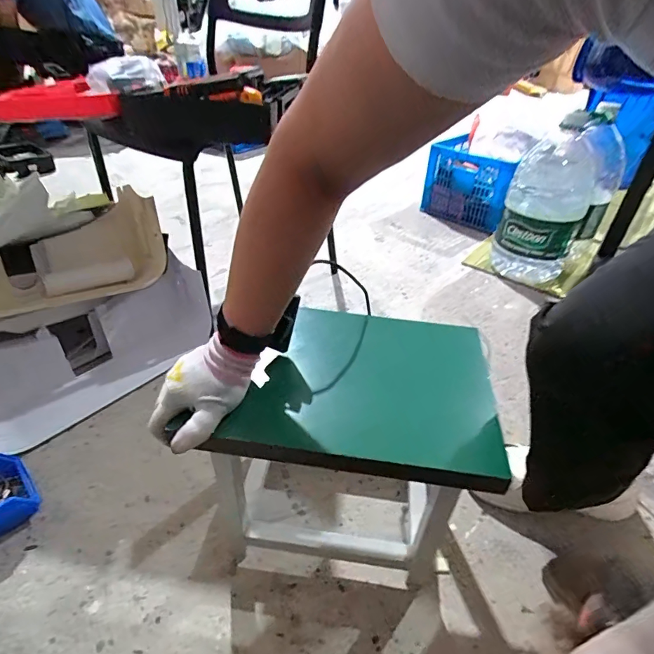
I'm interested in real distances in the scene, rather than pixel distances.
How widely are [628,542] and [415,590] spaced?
356mm

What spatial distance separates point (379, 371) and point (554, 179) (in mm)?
1076

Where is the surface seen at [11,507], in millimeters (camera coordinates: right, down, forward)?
(-455, 261, 612)

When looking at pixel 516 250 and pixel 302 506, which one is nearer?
pixel 302 506

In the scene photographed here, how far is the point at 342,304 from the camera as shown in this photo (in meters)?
1.19

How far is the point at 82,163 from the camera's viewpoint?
6.518 feet

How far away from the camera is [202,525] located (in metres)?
0.65

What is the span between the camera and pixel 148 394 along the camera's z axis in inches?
34.00

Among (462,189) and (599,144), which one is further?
(462,189)

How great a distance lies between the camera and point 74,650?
0.52 meters

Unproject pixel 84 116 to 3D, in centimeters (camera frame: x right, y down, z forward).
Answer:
(-42.4, -36.8, 74.2)

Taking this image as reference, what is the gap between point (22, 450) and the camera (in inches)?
28.52

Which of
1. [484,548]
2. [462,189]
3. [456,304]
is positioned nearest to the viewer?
[484,548]

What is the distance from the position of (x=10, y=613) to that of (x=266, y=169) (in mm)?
644

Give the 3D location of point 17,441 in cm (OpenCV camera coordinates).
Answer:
(-53.3, 19.6, 73.1)

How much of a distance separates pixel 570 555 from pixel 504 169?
4.227 feet

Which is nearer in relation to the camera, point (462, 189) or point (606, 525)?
point (606, 525)

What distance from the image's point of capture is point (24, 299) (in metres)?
0.85

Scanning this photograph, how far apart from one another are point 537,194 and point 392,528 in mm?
1079

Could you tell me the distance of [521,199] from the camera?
134.4 centimetres

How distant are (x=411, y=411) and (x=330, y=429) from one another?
116 mm

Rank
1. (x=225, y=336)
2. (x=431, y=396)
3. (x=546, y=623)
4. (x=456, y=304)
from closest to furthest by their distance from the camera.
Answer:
1. (x=546, y=623)
2. (x=225, y=336)
3. (x=431, y=396)
4. (x=456, y=304)

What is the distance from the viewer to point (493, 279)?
1.34 m
